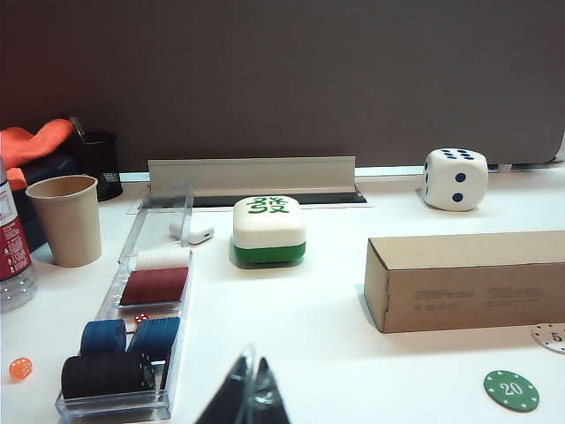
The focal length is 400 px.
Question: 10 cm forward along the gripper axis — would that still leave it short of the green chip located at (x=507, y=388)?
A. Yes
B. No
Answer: A.

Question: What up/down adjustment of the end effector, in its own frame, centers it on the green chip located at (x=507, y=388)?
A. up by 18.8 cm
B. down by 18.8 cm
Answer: B.

